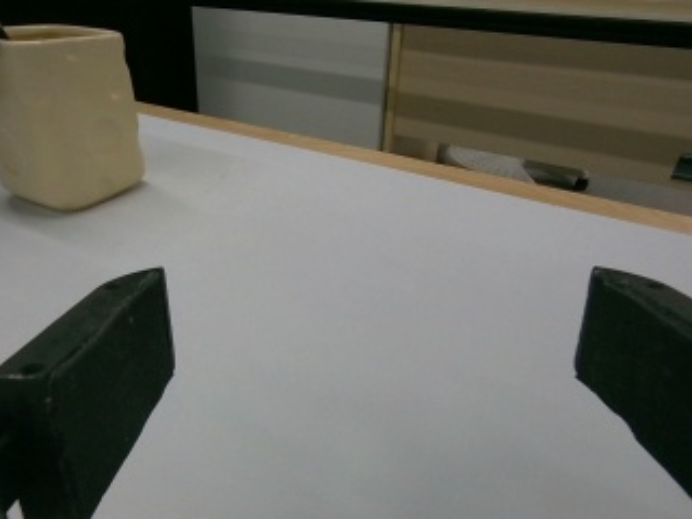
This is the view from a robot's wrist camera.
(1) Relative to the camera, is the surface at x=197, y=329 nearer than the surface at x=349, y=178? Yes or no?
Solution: Yes
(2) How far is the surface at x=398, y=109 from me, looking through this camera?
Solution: 1.470 meters
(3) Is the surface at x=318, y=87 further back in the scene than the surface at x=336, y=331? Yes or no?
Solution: Yes
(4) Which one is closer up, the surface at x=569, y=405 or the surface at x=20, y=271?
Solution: The surface at x=569, y=405
